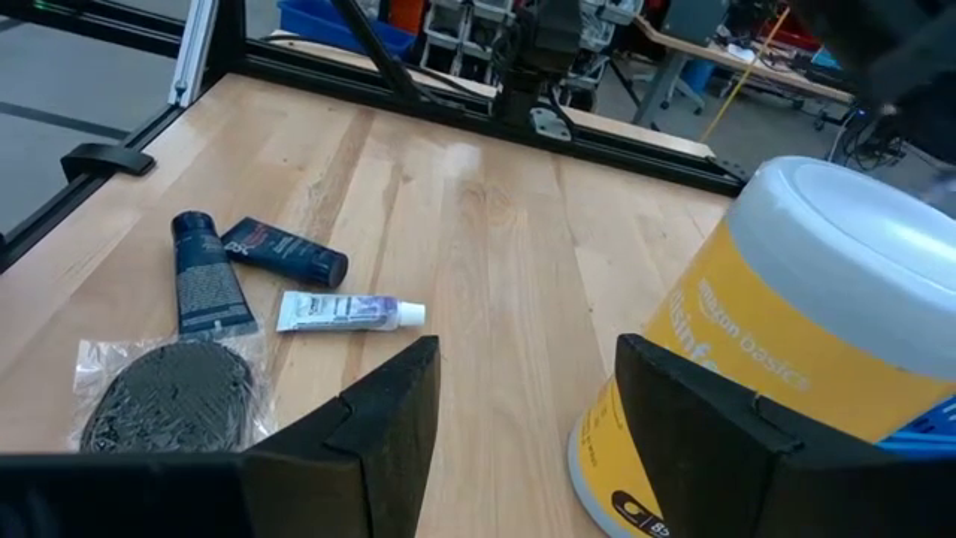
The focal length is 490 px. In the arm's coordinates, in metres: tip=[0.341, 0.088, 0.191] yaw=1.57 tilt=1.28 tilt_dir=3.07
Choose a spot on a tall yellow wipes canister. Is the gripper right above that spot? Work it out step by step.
Tall yellow wipes canister: at (808, 307)
Spot straight below the gripper: below the picture
Gap right in the picture ≈ 0.110 m
Gap up in the picture ≈ 0.051 m
Picture right, in the arm's axes = (cos(yaw), sin(yaw)) = (cos(1.57), sin(1.57)) = (0.001, 1.000)
Picture up, in the arm's axes = (-sin(yaw), cos(yaw)) = (-1.000, 0.001)
Move = gap right · picture right + gap up · picture up = 0.110 · (0.001, 1.000) + 0.051 · (-1.000, 0.001) = (-0.051, 0.110) m
Target = tip + move = (0.341, 0.088) + (-0.051, 0.110) = (0.290, 0.198) m
Length of the move = √((-0.051)² + 0.110²) = 0.121 m
Lined up (within 0.02 m)? 0.121 ≥ 0.02, so no
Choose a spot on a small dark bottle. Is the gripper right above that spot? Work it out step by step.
Small dark bottle: at (211, 299)
Spot straight below the gripper: below the picture
Gap right in the picture ≈ -0.155 m
Gap up in the picture ≈ 0.165 m
Picture right, in the arm's axes = (cos(yaw), sin(yaw)) = (cos(1.57), sin(1.57)) = (0.001, 1.000)
Picture up, in the arm's axes = (-sin(yaw), cos(yaw)) = (-1.000, 0.001)
Move = gap right · picture right + gap up · picture up = -0.155 · (0.001, 1.000) + 0.165 · (-1.000, 0.001) = (-0.165, -0.155) m
Target = tip + move = (0.341, 0.088) + (-0.165, -0.155) = (0.176, -0.067) m
Length of the move = √((-0.165)² + (-0.155)²) = 0.226 m
Lined up (within 0.02 m)? 0.226 ≥ 0.02, so no
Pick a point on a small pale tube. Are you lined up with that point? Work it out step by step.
Small pale tube: at (309, 311)
Spot straight below the gripper: below the picture
Gap right in the picture ≈ -0.093 m
Gap up in the picture ≈ 0.174 m
Picture right, in the arm's axes = (cos(yaw), sin(yaw)) = (cos(1.57), sin(1.57)) = (0.001, 1.000)
Picture up, in the arm's axes = (-sin(yaw), cos(yaw)) = (-1.000, 0.001)
Move = gap right · picture right + gap up · picture up = -0.093 · (0.001, 1.000) + 0.174 · (-1.000, 0.001) = (-0.174, -0.093) m
Target = tip + move = (0.341, 0.088) + (-0.174, -0.093) = (0.167, -0.005) m
Length of the move = √((-0.174)² + (-0.093)²) = 0.197 m
Lined up (within 0.02 m)? 0.197 ≥ 0.02, so no
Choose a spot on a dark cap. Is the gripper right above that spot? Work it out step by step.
Dark cap: at (330, 262)
Spot straight below the gripper: below the picture
Gap right in the picture ≈ -0.088 m
Gap up in the picture ≈ 0.212 m
Picture right, in the arm's axes = (cos(yaw), sin(yaw)) = (cos(1.57), sin(1.57)) = (0.001, 1.000)
Picture up, in the arm's axes = (-sin(yaw), cos(yaw)) = (-1.000, 0.001)
Move = gap right · picture right + gap up · picture up = -0.088 · (0.001, 1.000) + 0.212 · (-1.000, 0.001) = (-0.212, -0.088) m
Target = tip + move = (0.341, 0.088) + (-0.212, -0.088) = (0.129, 0.000) m
Length of the move = √((-0.212)² + (-0.088)²) = 0.230 m
Lined up (within 0.02 m)? 0.230 ≥ 0.02, so no
